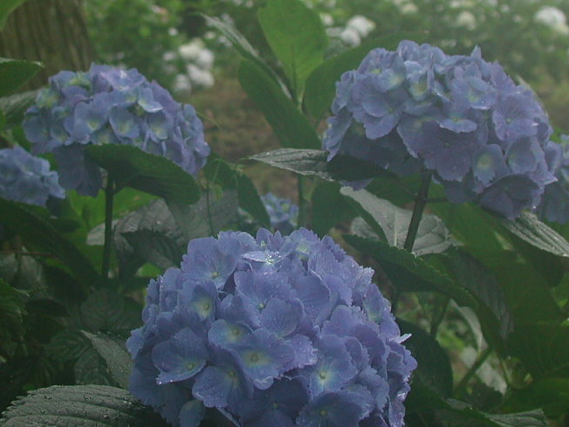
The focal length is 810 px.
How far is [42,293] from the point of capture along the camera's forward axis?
1.09 meters

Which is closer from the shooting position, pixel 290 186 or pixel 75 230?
pixel 75 230

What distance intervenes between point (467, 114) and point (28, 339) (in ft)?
2.27

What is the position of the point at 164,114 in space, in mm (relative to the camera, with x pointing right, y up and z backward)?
(-168, 138, -1122)

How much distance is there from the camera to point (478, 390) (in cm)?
118

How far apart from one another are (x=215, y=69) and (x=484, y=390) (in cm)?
423

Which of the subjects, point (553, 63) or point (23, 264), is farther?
point (553, 63)

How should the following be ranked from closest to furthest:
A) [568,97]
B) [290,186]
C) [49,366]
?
[49,366] → [290,186] → [568,97]

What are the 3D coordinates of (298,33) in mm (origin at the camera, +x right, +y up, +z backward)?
(21, 262, -1164)

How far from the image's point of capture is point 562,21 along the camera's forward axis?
4819mm

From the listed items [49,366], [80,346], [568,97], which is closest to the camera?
[80,346]

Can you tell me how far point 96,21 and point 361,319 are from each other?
14.2ft

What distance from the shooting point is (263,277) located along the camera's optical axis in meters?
0.65

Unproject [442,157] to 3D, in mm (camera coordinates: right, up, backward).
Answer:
(174, 62, -892)

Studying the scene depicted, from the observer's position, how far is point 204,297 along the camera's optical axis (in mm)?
652

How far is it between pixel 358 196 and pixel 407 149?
0.20m

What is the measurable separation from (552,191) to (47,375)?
2.55ft

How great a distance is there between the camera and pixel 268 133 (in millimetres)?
3806

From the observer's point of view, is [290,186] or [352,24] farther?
[352,24]

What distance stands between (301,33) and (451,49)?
11.4 feet

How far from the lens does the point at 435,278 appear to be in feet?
2.66

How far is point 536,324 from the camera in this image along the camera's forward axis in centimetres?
97

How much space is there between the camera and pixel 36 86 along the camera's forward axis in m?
1.83
